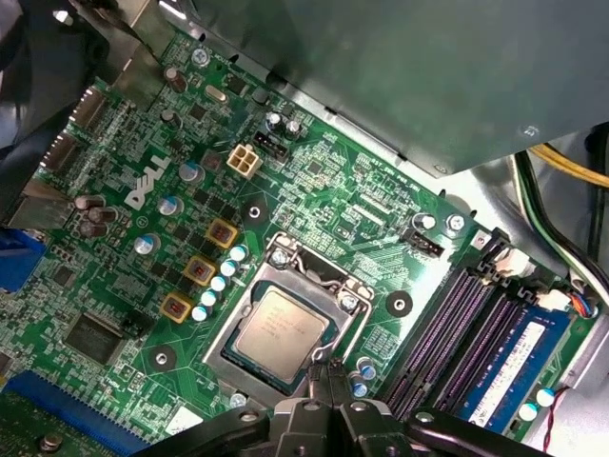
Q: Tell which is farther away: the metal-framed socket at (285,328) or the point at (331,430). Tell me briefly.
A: I'd go with the metal-framed socket at (285,328).
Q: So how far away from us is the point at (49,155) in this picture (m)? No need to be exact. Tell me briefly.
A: Maybe 0.16 m.
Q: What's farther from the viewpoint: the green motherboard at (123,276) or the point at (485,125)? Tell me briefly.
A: The green motherboard at (123,276) is further.
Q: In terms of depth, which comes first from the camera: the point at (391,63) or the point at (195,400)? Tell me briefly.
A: The point at (391,63) is the nearer one.
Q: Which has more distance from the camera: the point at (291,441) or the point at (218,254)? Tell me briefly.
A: The point at (218,254) is the more distant one.
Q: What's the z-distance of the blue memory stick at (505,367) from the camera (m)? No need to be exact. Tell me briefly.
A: Looks like 0.15 m.
